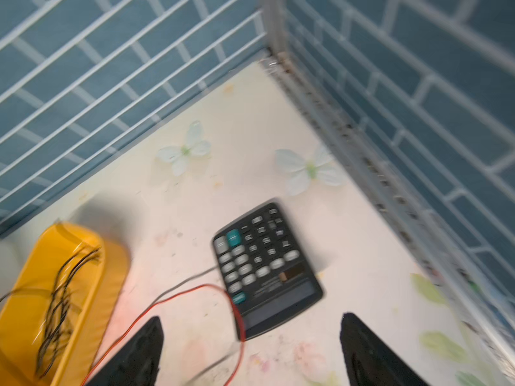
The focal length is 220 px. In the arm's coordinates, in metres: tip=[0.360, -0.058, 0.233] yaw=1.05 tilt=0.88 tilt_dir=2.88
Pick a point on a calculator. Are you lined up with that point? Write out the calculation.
Calculator: pixel (272, 286)
Where the gripper would land if lowered straight down: (293, 305)
Offset right in the picture ≈ -0.025 m
Offset up in the picture ≈ 0.021 m
Picture right, in the arm's axes = (cos(yaw), sin(yaw)) = (cos(1.05), sin(1.05)) = (0.498, 0.867)
Picture up, in the arm's axes = (-sin(yaw), cos(yaw)) = (-0.867, 0.498)
Move = offset right · picture right + offset up · picture up = -0.025 · (0.498, 0.867) + 0.021 · (-0.867, 0.498) = (-0.031, -0.011) m
Goal = tip + move = (0.360, -0.058) + (-0.031, -0.011) = (0.329, -0.069) m
Length of the move = √((-0.031)² + (-0.011)²) = 0.033 m
Lined up (within 0.02 m)? 0.033 ≥ 0.02, so no
